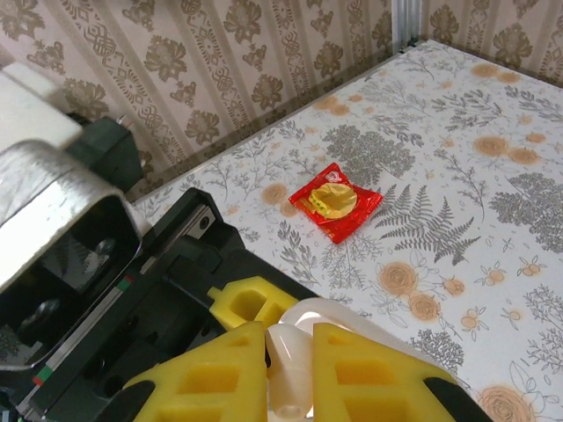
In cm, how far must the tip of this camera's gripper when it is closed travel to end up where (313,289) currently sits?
31.5

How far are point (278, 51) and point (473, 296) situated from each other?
0.510 meters

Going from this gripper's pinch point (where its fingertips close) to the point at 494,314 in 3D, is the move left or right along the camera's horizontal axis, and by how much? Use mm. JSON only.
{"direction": "right", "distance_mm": 206}

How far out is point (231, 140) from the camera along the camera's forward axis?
69.1cm

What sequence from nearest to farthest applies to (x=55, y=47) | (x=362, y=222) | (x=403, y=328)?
(x=403, y=328)
(x=362, y=222)
(x=55, y=47)

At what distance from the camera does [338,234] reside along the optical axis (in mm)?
428

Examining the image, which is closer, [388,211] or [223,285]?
[223,285]

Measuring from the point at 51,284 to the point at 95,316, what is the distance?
52 millimetres

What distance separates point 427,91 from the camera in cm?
56.9

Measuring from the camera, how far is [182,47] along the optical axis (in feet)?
1.786

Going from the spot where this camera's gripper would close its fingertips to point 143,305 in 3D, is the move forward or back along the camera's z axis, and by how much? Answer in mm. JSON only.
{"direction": "forward", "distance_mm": 24}

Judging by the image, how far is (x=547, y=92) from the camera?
0.499m

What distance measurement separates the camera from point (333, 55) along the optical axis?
683 mm

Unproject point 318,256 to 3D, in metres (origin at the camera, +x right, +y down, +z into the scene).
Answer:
(0.043, 0.057, 0.428)

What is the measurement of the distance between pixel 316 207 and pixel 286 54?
34.1 cm

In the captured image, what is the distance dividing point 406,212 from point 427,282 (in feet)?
0.323

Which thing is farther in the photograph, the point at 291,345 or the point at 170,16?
the point at 170,16

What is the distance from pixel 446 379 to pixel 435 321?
31.9 cm

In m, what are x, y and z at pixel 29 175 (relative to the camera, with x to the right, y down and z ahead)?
(-0.051, -0.007, 0.067)

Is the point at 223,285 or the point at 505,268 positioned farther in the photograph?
the point at 505,268

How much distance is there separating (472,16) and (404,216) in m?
0.413

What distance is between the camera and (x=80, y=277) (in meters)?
0.081

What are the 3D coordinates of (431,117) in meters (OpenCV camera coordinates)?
(0.228, -0.145, 0.529)

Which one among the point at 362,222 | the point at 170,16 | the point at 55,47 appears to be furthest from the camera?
the point at 170,16

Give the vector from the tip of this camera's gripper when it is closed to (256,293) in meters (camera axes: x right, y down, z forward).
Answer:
(-0.011, -0.007, 0.026)

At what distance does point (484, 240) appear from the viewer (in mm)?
384

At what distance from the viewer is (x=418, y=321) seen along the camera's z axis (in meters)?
0.349
